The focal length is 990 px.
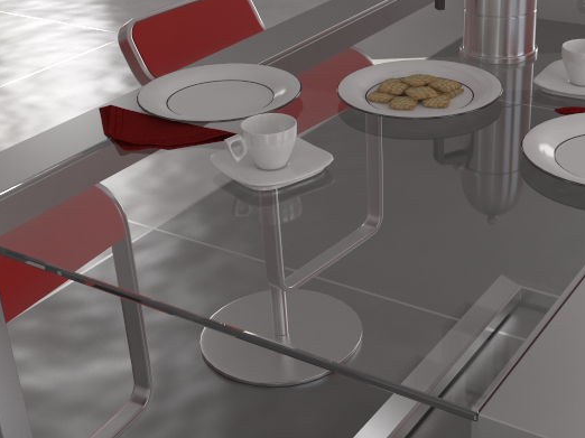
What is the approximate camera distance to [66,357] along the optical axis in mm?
2573

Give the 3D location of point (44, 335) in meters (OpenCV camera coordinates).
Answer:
(-0.65, 0.31, 2.67)

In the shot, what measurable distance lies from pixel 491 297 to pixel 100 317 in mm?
2003

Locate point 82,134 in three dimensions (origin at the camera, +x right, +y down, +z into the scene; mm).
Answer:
(-259, -104, 1249)

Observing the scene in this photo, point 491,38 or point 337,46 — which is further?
point 337,46

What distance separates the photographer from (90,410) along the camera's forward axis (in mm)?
2374

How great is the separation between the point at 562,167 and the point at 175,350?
1.65m

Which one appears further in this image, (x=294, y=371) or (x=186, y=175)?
(x=294, y=371)

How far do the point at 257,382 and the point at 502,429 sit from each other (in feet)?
5.65

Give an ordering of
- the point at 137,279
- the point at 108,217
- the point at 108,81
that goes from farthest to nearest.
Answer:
the point at 108,81, the point at 108,217, the point at 137,279

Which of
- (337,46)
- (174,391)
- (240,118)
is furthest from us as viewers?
(174,391)

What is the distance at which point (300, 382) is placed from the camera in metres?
2.41

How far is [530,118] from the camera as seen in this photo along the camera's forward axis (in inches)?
47.9

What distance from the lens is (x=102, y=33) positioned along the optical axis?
16.7 ft

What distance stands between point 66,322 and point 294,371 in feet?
2.24

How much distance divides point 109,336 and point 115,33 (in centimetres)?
275

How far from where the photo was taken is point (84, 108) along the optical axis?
13.6 ft

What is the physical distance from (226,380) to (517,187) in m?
1.51

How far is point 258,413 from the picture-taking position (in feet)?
7.60

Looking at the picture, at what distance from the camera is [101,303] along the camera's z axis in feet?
9.18

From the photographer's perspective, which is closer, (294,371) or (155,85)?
(155,85)

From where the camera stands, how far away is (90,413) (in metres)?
2.36

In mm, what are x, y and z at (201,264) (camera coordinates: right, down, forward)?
(-86, 44, 946)
